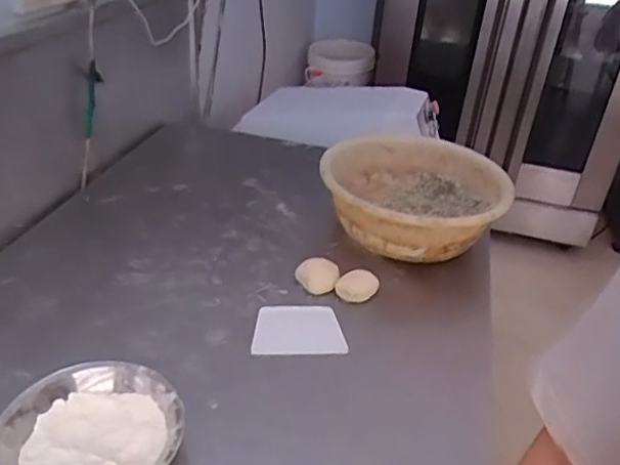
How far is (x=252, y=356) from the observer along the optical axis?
0.78 m

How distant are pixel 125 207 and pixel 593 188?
175.7cm

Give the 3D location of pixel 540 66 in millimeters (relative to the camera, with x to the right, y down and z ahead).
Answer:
(799, -576, 2039)

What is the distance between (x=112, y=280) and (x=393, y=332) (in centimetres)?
43.3

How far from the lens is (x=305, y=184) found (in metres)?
1.18

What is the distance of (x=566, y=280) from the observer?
2.17 m

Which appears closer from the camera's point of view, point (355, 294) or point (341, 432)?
point (341, 432)

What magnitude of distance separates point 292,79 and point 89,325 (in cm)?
178.8

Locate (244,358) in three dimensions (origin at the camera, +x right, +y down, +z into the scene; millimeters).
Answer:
(-88, 168, 783)

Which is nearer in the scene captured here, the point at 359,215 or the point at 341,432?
the point at 341,432

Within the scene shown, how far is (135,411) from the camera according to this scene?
0.67m

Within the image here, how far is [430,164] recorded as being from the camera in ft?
3.84

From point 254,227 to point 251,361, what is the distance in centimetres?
32.1

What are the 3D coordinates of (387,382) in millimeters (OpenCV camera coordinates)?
(100, 194, 761)

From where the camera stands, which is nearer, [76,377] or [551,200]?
[76,377]

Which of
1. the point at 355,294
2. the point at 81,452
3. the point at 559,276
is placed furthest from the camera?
the point at 559,276

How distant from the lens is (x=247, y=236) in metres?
1.01

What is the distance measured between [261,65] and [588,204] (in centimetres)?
130.1

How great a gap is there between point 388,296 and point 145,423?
41.3 cm

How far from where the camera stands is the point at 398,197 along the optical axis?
45.74 inches

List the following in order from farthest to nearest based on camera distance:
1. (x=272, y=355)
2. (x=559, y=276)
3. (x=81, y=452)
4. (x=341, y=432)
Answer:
(x=559, y=276) > (x=272, y=355) > (x=341, y=432) > (x=81, y=452)

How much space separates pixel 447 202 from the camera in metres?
1.11

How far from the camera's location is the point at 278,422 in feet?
2.32
